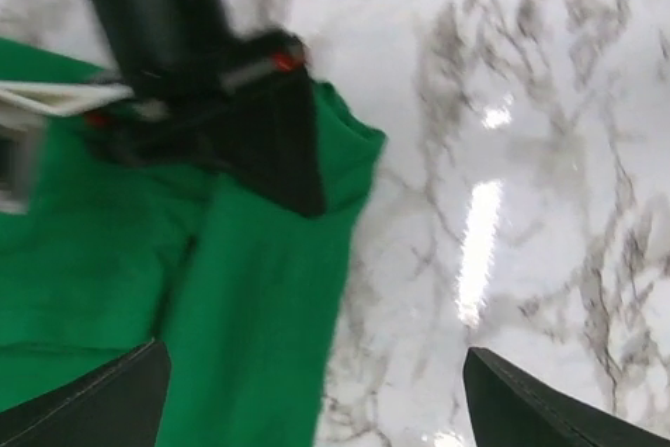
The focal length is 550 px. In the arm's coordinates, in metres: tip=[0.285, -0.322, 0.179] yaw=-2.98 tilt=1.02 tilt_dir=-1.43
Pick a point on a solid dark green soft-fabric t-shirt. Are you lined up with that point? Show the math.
Solid dark green soft-fabric t-shirt: pixel (4, 305)
Spot straight below the gripper: (311, 367)
Offset right in the picture ≈ -0.173 m
Offset up in the picture ≈ 0.033 m
Picture right, in the arm's axes = (cos(yaw), sin(yaw)) = (cos(-2.98), sin(-2.98)) = (-0.987, -0.161)
Picture up, in the arm's axes = (-sin(yaw), cos(yaw)) = (0.161, -0.987)
Move = offset right × picture right + offset up × picture up = -0.173 × (-0.987, -0.161) + 0.033 × (0.161, -0.987) = (0.176, -0.005) m
New position = tip + move = (0.285, -0.322) + (0.176, -0.005) = (0.461, -0.327) m
Distance to move = √(0.176² + (-0.005)²) = 0.176 m
Lined up (within 0.02 m)? 0.176 ≥ 0.02, so no
